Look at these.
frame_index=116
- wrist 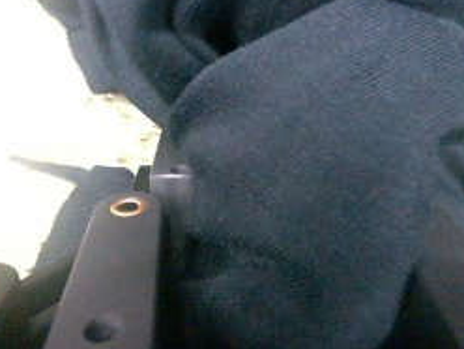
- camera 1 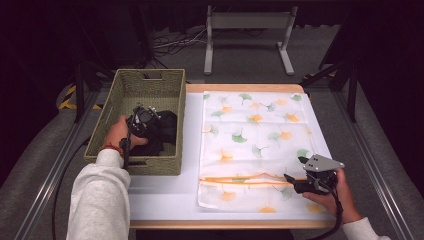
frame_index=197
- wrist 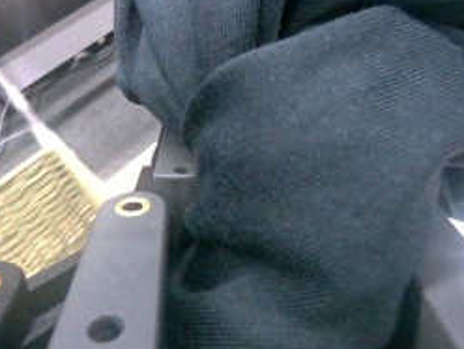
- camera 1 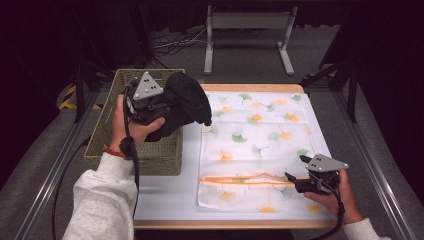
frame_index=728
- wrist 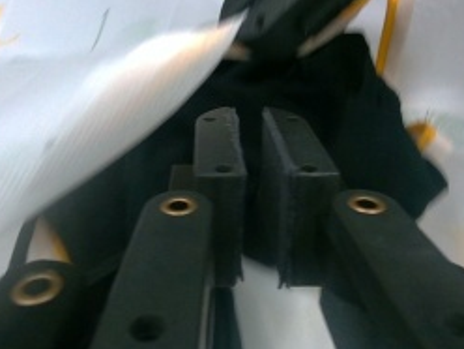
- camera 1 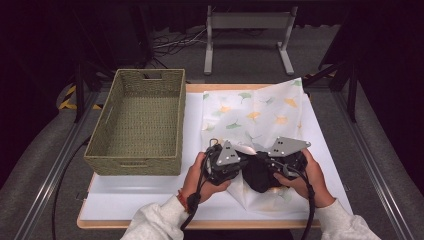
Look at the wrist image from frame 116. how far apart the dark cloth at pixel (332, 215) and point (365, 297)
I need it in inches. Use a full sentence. Taking depth into account, the dark cloth at pixel (332, 215) and point (365, 297) are 0.5 inches apart.
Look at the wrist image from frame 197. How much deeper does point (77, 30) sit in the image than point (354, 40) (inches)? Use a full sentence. The distance from the camera to point (77, 30) exceeds that to point (354, 40) by 62.0 inches.
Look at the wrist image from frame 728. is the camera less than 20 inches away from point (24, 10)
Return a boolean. true
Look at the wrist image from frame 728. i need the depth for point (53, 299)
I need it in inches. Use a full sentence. The range from the camera to point (53, 299) is 2.3 inches.
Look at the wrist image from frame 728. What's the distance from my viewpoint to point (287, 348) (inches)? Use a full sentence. Point (287, 348) has a depth from the camera of 7.2 inches.
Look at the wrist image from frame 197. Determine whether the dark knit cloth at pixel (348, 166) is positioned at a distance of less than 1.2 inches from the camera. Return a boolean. false
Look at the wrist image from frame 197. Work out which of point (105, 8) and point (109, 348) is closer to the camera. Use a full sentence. For point (105, 8) versus point (109, 348), closer to the camera is point (109, 348).
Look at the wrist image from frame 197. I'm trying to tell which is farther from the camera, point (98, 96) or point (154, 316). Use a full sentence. Between point (98, 96) and point (154, 316), the greater distance from the camera belongs to point (98, 96).
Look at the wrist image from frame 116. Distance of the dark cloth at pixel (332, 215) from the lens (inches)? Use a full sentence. The distance from the camera to the dark cloth at pixel (332, 215) is 2.6 inches.
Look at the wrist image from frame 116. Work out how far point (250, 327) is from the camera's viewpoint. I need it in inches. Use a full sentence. The camera sees point (250, 327) at a depth of 2.6 inches.
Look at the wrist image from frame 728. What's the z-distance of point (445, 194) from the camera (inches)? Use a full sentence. In camera coordinates, point (445, 194) has a depth of 8.9 inches.
